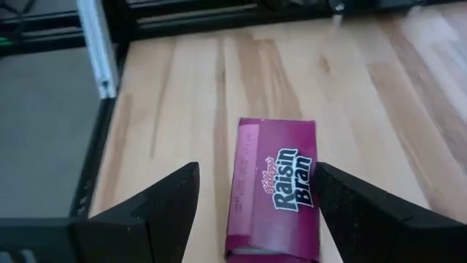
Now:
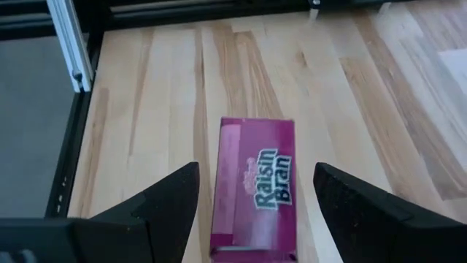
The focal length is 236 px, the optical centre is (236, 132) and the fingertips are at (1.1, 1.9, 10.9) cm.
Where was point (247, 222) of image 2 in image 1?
[265, 223]
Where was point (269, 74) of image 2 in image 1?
[291, 80]
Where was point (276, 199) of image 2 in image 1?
[297, 200]
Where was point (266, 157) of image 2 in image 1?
[286, 157]
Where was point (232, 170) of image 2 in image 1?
[250, 169]
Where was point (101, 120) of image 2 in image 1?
[124, 124]
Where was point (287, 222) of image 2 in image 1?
[309, 225]
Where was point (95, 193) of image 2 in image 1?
[116, 195]
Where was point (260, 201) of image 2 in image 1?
[280, 202]
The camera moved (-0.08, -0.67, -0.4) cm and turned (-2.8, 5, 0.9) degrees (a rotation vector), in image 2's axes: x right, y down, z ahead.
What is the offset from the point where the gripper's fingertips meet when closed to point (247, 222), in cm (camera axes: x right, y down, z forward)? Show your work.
Match in image 1: (265, 223)
Lens distortion: small
Corrected for the turn = (265, 223) rotated by (2.8, -5, -0.9) degrees = (245, 209)
Parallax in y = 209 - 222 = -13 px
Pixels from centre = 209 - 132 = 77 px
Depth = (focal length * move down - pixels from centre * move ahead) / parallax = (236 * (-0.67) - 77 * (-0.4)) / (-13) = (-158.12 - (-30.8)) / (-13) = -127.32 / (-13) = 9.8 cm
Right of the camera = (x - centre x) * depth / focal length = (247 - 236) * 9.8 / 236 = 0.5 cm
Down from the camera = (y - centre y) * depth / focal length = (222 - 132) * 9.8 / 236 = 3.7 cm
From the fingertips = (right, down, depth) - fingertips = (0.5, 3.7, 9.8) - (1.1, 1.9, 10.9) = (-0.6, 1.8, -1.1) cm
Is that point where the fingertips would close? maybe
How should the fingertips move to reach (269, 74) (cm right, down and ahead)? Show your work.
Match in image 1: (291, 80)
Lens distortion: small
Corrected for the turn = (291, 80) rotated by (2.8, -5, -0.9) degrees = (269, 68)
Parallax in y = 68 - 74 = -6 px, too small to triangulate
Depth by eye ~ 30.0 cm
Right of the camera = (x - centre x) * depth / focal length = (269 - 236) * 30.0 / 236 = 4.2 cm
Down from the camera = (y - centre y) * depth / focal length = (74 - 132) * 30.0 / 236 = -7.4 cm
From the fingertips = (right, down, depth) - fingertips = (4.2, -7.4, 30.0) - (1.1, 1.9, 10.9) = (3.1, -9.3, 19.1) cm
Is that point where the fingertips would close? no
